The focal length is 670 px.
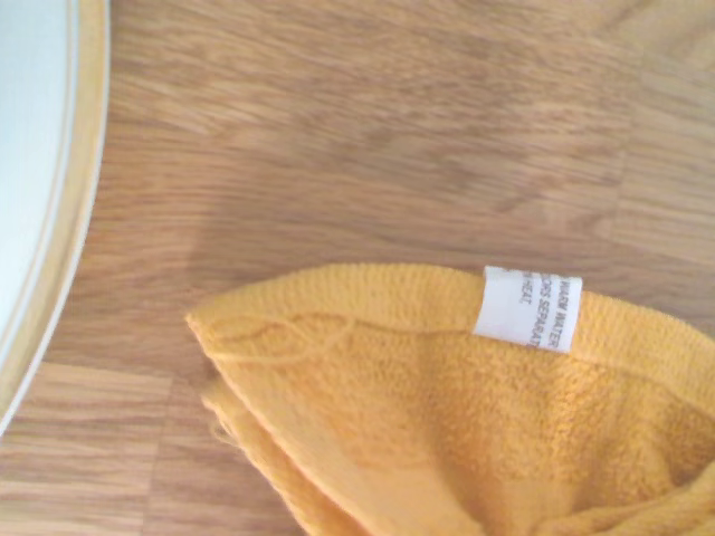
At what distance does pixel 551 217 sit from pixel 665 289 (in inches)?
1.61

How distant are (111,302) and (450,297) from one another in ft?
0.234

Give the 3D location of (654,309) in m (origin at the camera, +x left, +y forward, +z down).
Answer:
(-0.077, 0.180, 0.010)

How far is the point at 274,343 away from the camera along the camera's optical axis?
13.9 cm

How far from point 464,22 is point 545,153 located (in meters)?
0.037

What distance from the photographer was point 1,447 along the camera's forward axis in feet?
0.422

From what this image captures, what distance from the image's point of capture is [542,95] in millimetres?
166

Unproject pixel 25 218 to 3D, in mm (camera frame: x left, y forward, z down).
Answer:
(55, 108, -9)

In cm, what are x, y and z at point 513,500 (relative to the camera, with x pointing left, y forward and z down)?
(-3.3, 15.2, 5.2)

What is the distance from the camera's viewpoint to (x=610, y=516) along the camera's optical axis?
0.513 ft

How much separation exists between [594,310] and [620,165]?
42mm

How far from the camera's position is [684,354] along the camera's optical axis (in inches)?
6.46

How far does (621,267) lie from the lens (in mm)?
176

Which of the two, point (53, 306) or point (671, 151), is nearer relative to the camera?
point (53, 306)

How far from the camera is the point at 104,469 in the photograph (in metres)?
0.135

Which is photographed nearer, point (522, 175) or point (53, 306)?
point (53, 306)

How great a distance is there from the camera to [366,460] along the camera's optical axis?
144 mm

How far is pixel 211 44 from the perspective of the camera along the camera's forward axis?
139 mm

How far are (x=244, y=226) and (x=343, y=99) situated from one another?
0.036m

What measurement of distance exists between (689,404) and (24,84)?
157 millimetres

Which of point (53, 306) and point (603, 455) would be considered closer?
point (53, 306)
